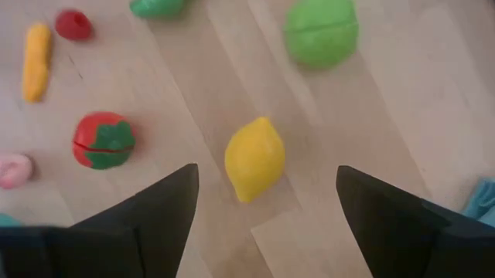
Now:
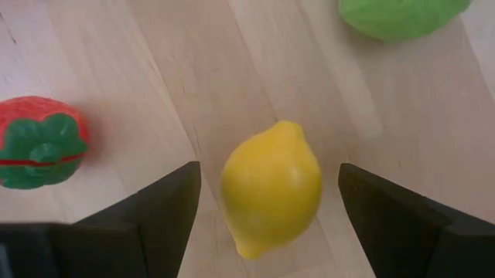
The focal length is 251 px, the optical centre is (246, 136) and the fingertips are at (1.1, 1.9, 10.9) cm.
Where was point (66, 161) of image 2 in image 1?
[125, 151]
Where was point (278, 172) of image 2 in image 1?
[259, 148]
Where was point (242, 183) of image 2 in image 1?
[238, 157]
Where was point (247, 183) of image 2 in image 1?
[241, 157]
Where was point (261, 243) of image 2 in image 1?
[252, 190]
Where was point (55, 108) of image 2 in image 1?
[118, 118]
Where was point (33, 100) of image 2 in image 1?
[106, 113]
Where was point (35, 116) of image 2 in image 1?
[109, 123]
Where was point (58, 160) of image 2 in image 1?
[122, 149]
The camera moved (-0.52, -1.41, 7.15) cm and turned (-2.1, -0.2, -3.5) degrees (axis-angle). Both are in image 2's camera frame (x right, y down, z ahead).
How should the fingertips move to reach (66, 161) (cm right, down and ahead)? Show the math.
Same point in image 1: (125, 151)
Lens distortion: small
Without the rotation = (125, 151) rotated by (2.1, 0.2, 3.5) degrees = (126, 134)
Disparity in x = 126 - 66 = 60 px
Pixels from centre = 126 - 246 = -120 px
Depth = (focal length × move right - pixels from centre × move ahead) / disparity = (251 × (-0.52) - (-120) × 7.15) / 60 = (-130.52 - (-858)) / 60 = 727.48 / 60 = 12.1 cm
Right of the camera = (x - centre x) × depth / focal length = (66 - 246) × 12.1 / 251 = -8.7 cm
Down from the camera = (y - centre y) × depth / focal length = (161 - 136) × 12.1 / 251 = 1.2 cm
From the fingertips = (right, down, depth) - fingertips = (-8.7, 1.2, 12.1) - (1.1, 1.9, 10.9) = (-9.8, -0.7, 1.2) cm
Between the fingers? no
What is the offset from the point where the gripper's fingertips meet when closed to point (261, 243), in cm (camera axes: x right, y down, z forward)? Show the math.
Same point in image 1: (252, 190)
Lens distortion: small
Without the rotation = (252, 190) rotated by (2.1, 0.2, 3.5) degrees = (250, 181)
Disparity in y = 181 - 243 = -62 px
Pixels from centre = 181 - 136 = 45 px
Depth = (focal length × move down - pixels from centre × move ahead) / disparity = (251 × (-1.41) - 45 × 7.15) / (-62) = (-353.91 - 321.75) / (-62) = -675.66 / (-62) = 10.9 cm
Right of the camera = (x - centre x) × depth / focal length = (261 - 246) × 10.9 / 251 = 0.7 cm
Down from the camera = (y - centre y) × depth / focal length = (243 - 136) × 10.9 / 251 = 4.6 cm
From the fingertips = (right, down, depth) - fingertips = (0.7, 4.6, 10.9) - (1.1, 1.9, 10.9) = (-0.4, 2.7, 0.0) cm
Between the fingers? no
